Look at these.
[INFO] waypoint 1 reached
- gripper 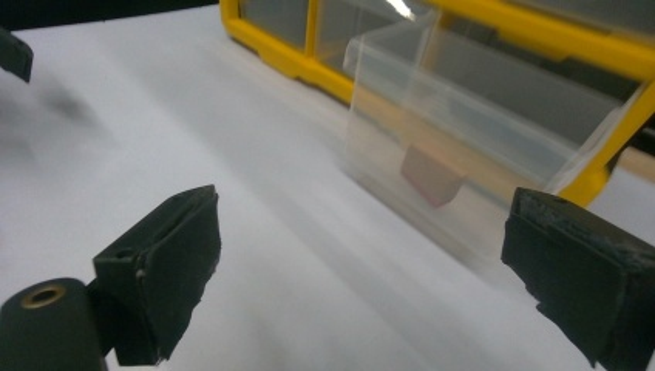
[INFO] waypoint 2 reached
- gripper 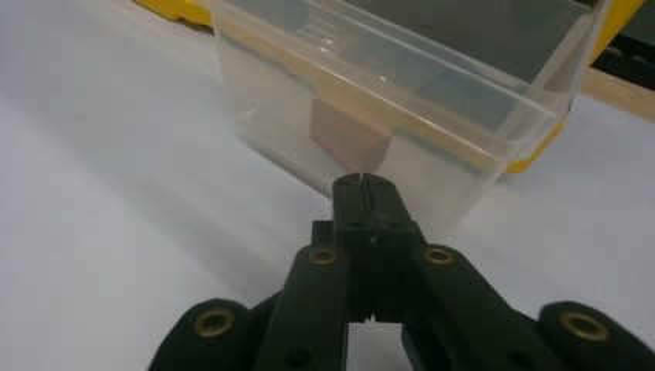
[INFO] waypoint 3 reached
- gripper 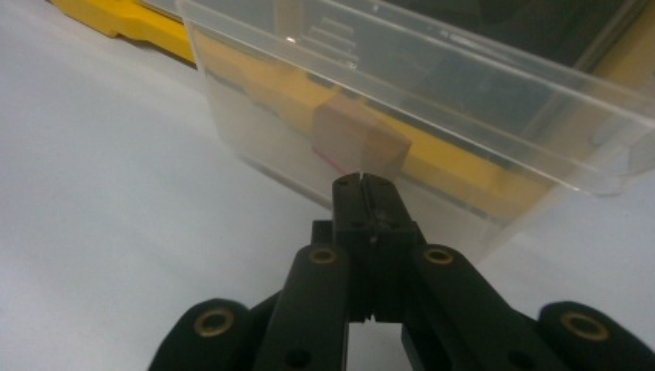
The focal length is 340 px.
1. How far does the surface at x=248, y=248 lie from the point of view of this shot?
Looks like 14.4 centimetres.
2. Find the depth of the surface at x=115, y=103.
Close to 18.7 centimetres.
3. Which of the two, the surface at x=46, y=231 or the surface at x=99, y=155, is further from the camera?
That would be the surface at x=99, y=155.
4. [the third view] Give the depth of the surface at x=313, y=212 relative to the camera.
Somewhere near 15.5 centimetres.
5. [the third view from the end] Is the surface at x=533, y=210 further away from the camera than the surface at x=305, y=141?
no
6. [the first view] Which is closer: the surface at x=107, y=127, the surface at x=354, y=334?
The closer one is the surface at x=354, y=334.
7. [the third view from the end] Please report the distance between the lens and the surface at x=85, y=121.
Looks like 26.0 centimetres.
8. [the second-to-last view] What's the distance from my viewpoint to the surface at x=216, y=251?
15.0 centimetres.
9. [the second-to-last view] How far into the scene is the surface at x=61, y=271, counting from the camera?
Around 13.6 centimetres.
